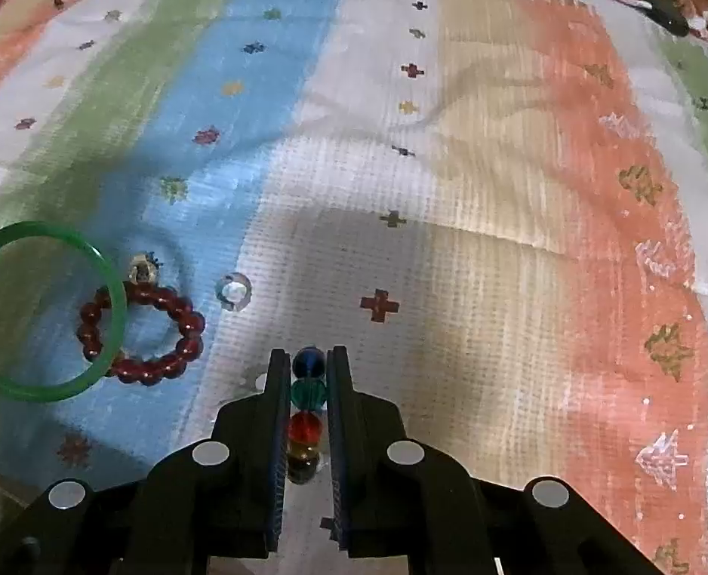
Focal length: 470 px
[request] which is deeper the point at (434,165) or the point at (59,81)
Format: JSON
[reply] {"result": "point at (59,81)"}
[request] How far into the scene is the point at (383,102), counting from the camera, in cm? Round it. Format: JSON
[reply] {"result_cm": 33}
[request] Say the depth of the point at (614,235). Report lengths in cm. Round it. Format: JSON
[reply] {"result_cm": 28}
[request] Determine whether the point at (262,343) is located at a distance greater than 10 cm from the camera. Format: JSON
[reply] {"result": true}
